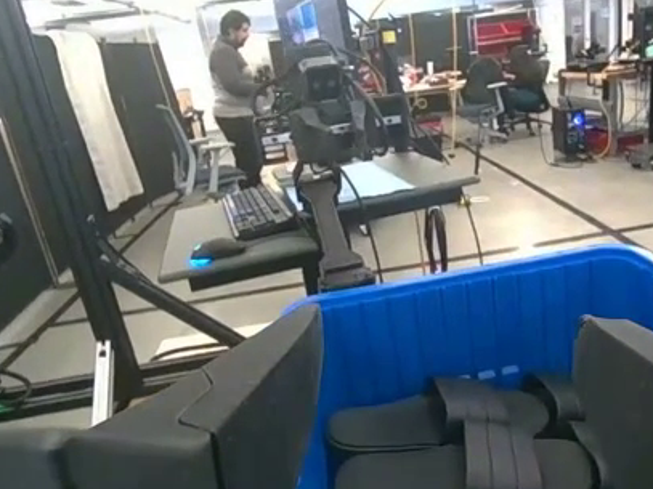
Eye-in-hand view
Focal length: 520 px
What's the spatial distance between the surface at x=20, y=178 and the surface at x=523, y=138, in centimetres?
The distance is about 489.1 cm.
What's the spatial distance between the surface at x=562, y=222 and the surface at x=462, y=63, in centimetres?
The distance is about 286.1 cm.
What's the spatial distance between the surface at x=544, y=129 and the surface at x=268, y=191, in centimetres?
The distance is about 511.0 cm.
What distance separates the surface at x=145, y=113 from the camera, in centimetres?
The surface at x=145, y=113 sits about 518.2 cm away.
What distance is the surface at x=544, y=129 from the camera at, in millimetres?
The depth is 5783 mm.
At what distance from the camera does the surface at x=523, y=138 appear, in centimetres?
The camera is 584.2 cm from the surface at x=523, y=138.
